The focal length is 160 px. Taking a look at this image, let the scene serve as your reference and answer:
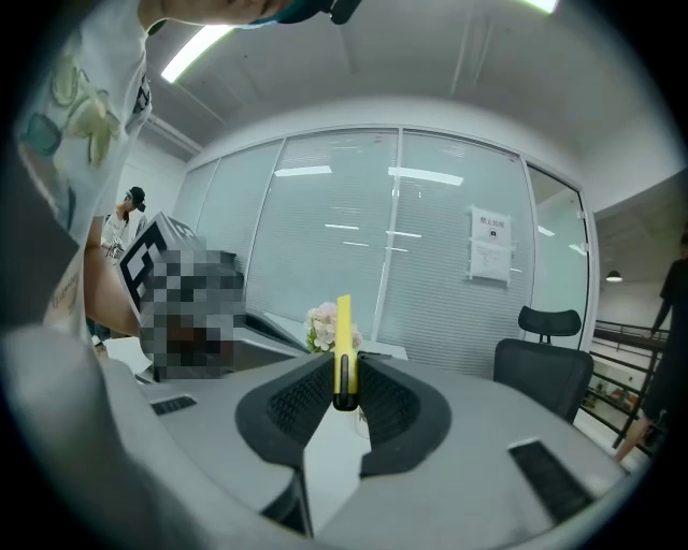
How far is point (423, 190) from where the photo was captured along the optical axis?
1.003 m

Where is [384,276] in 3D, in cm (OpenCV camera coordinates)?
(25.4, 2.8, 102.1)

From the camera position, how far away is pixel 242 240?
1359 millimetres

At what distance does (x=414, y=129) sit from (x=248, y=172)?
1662 millimetres

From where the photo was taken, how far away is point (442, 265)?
0.950m

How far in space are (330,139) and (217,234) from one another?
4.896 ft

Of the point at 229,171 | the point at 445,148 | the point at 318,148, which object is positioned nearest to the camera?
the point at 445,148

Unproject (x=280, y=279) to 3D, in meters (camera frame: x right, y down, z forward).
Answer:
(-0.500, 0.059, 1.206)

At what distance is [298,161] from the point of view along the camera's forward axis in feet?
4.156

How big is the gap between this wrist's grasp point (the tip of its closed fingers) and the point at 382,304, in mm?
950

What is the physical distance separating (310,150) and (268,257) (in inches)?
40.20

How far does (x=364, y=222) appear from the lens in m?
1.077

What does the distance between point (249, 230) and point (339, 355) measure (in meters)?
1.567

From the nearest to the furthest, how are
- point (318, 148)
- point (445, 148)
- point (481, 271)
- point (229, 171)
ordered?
point (481, 271)
point (445, 148)
point (318, 148)
point (229, 171)

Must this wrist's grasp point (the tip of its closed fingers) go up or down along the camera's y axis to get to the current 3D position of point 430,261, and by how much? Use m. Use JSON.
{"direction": "up", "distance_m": 0.121}

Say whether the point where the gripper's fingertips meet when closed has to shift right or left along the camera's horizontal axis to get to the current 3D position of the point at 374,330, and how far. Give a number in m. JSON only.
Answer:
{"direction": "right", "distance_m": 0.199}

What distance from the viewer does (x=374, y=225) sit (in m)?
1.061

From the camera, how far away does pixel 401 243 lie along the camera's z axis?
102.0 centimetres

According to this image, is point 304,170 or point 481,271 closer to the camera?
point 481,271

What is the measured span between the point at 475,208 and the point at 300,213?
128.7cm

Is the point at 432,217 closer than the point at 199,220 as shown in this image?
Yes

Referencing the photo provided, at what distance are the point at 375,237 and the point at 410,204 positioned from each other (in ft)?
1.111

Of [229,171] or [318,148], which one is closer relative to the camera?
[318,148]

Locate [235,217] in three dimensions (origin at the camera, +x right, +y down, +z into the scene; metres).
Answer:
(-1.092, -0.551, 1.411)

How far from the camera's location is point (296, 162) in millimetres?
1271

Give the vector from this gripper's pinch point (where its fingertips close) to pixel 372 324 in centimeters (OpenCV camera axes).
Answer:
(18.7, 28.9, 90.9)

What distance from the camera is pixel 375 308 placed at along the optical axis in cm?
102.0
